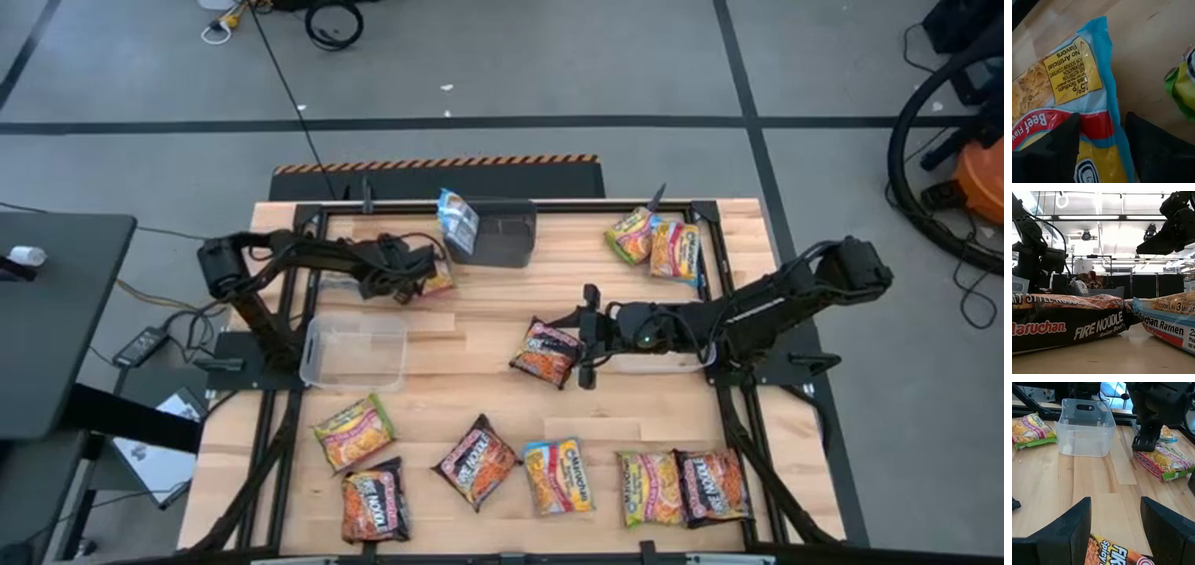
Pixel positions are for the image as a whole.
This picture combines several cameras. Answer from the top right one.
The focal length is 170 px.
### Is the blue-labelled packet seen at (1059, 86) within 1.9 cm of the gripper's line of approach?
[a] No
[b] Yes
a

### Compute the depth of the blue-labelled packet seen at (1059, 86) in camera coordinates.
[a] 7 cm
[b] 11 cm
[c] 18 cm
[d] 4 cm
b

